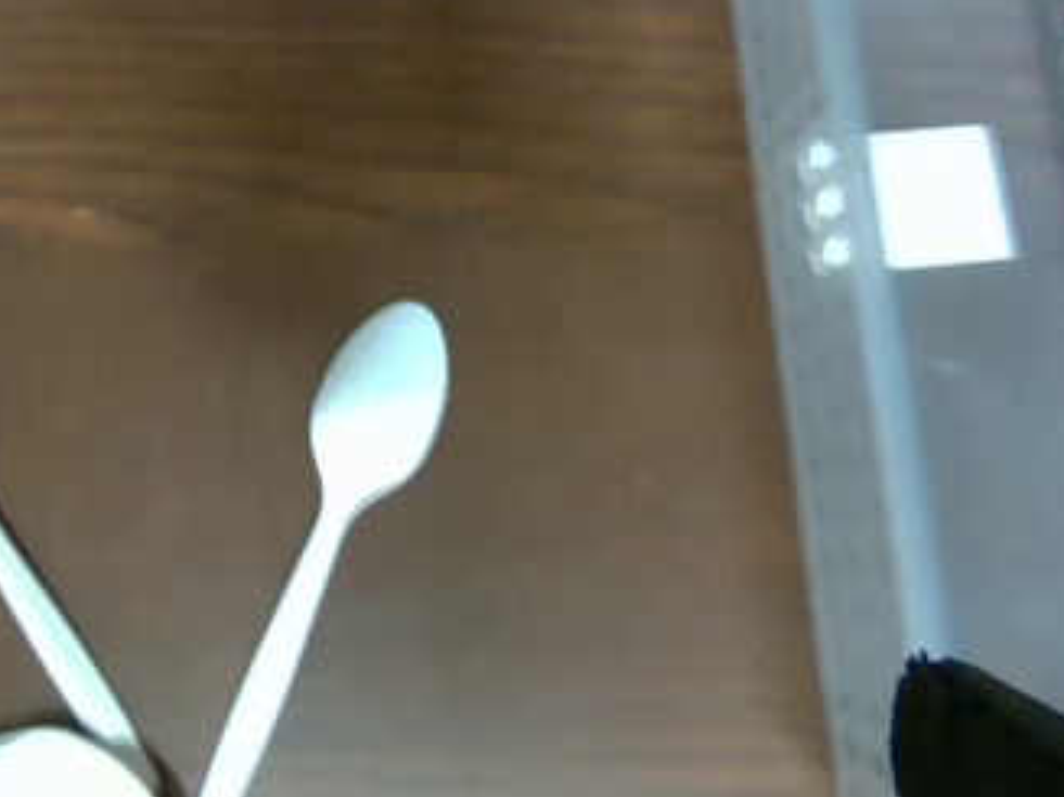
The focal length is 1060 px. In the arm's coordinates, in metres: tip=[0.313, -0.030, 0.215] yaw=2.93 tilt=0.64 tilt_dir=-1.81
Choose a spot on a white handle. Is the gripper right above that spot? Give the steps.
White handle: at (268, 681)
Going straight down, the gripper lands at: (366, 596)
Gap right in the picture ≈ -0.028 m
Gap up in the picture ≈ -0.026 m
Picture right, in the arm's axes = (cos(yaw), sin(yaw)) = (cos(2.93), sin(2.93)) = (-0.978, 0.210)
Picture up, in the arm's axes = (-sin(yaw), cos(yaw)) = (-0.210, -0.978)
Move = gap right * picture right + gap up * picture up = -0.028 * (-0.978, 0.210) + (-0.026) * (-0.210, -0.978) = (0.033, 0.020) m
New position = tip + move = (0.313, -0.030) + (0.033, 0.020) = (0.346, -0.010) m
Distance to move = sqrt(0.033^2 + 0.020^2) = 0.039 m
Lined up (within 0.02 m)? 0.039 >= 0.02, so no
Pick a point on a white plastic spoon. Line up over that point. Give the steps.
White plastic spoon: at (375, 411)
Going straight down, the gripper lands at: (366, 596)
Gap right in the picture ≈ 0.002 m
Gap up in the picture ≈ 0.056 m
Picture right, in the arm's axes = (cos(yaw), sin(yaw)) = (cos(2.93), sin(2.93)) = (-0.978, 0.210)
Picture up, in the arm's axes = (-sin(yaw), cos(yaw)) = (-0.210, -0.978)
Move = gap right * picture right + gap up * picture up = 0.002 * (-0.978, 0.210) + 0.056 * (-0.210, -0.978) = (-0.014, -0.054) m
New position = tip + move = (0.313, -0.030) + (-0.014, -0.054) = (0.299, -0.084) m
Distance to move = sqrt((-0.014)^2 + (-0.054)^2) = 0.056 m
Lined up before moving (within 0.02 m)? 0.056 >= 0.02, so no
